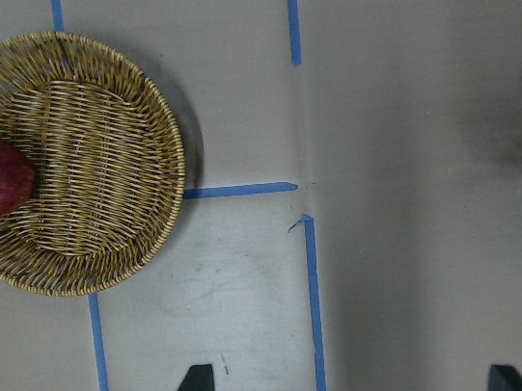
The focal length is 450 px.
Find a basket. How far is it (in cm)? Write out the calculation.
Pixel: (95, 127)
Opposite edges: (89, 39), (89, 293)
Size in the image = 293 - 39 = 254 px
Physical size ~ 23.9 cm
Depth = focal length * physical size / size in the image = 450 * 23.9 / 254 = 42.3 cm
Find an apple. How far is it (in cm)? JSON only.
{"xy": [13, 170], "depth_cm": 41.6}
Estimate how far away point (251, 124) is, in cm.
45.3
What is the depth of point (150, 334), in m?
0.484
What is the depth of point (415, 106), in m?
0.447
